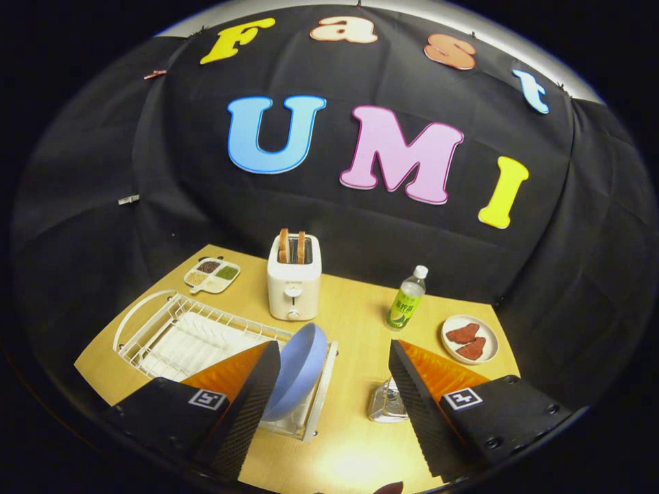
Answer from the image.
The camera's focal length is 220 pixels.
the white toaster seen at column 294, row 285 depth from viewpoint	46.5 cm
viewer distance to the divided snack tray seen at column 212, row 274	62.6 cm
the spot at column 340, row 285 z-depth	68.3 cm
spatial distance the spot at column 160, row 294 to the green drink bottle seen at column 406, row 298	67.0 cm
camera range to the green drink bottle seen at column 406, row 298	48.1 cm
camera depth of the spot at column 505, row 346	46.3 cm
